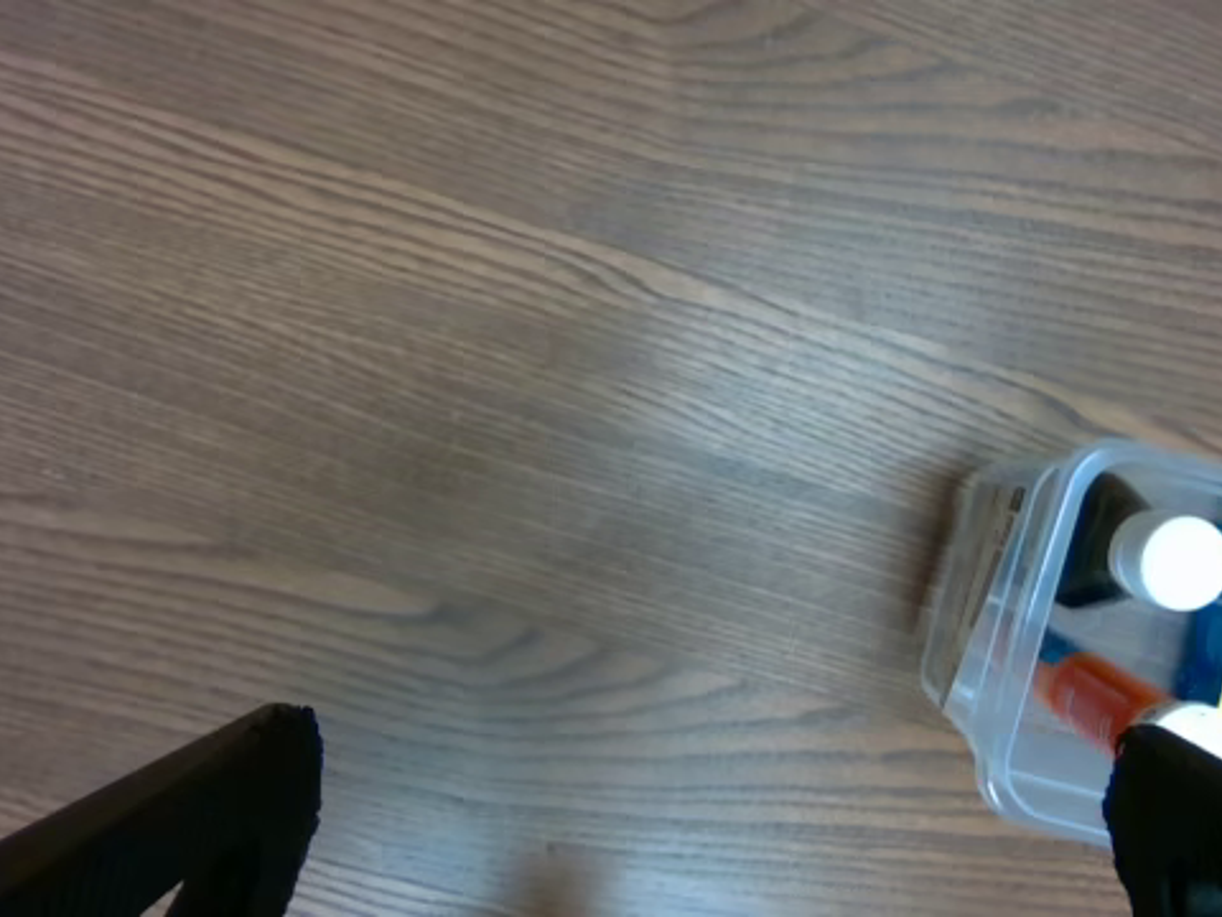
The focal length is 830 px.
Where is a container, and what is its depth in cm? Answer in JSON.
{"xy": [989, 615], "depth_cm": 28.8}
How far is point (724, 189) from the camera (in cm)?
34.8
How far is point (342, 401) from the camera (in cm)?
33.7
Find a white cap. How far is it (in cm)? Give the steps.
Position in the image: (1169, 548)
Edge pixels: (1162, 606), (1177, 515)
Size in the image = sqrt((1177 - 1162)^2 + (606 - 515)^2) = 92 px
Actual size: about 2.9 cm
Depth = focal length * actual size / size in the image = 830 * 2.9 / 92 = 26.2 cm
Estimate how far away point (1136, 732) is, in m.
0.092
